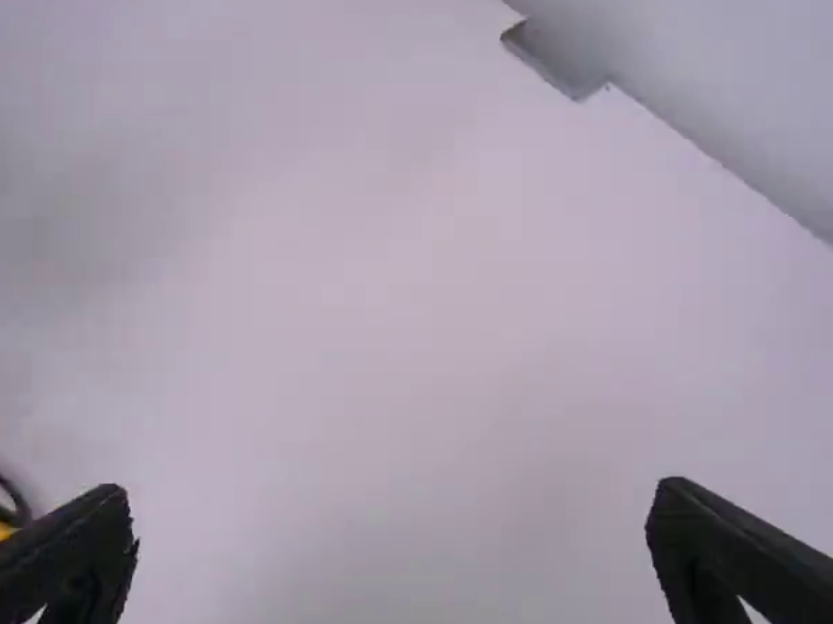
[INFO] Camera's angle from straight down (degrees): 27
